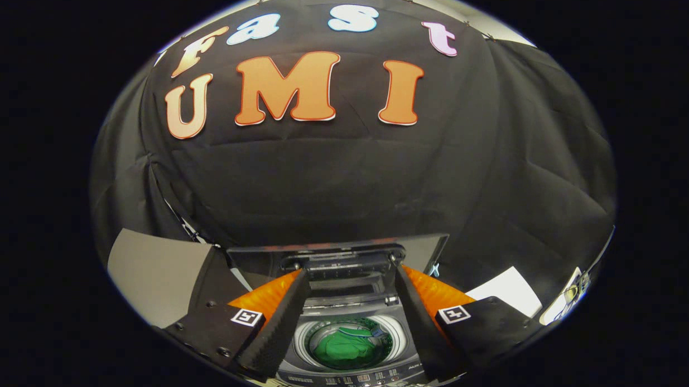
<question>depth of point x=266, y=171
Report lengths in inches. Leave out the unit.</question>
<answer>26.7</answer>
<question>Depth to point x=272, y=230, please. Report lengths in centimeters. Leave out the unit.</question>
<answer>83.3</answer>
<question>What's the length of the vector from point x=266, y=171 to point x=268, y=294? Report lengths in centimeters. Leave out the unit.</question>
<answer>66.4</answer>
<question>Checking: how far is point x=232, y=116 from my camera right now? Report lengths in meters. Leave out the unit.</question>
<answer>0.531</answer>
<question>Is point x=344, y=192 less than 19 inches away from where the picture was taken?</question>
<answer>no</answer>
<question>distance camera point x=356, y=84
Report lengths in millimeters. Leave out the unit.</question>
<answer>551</answer>
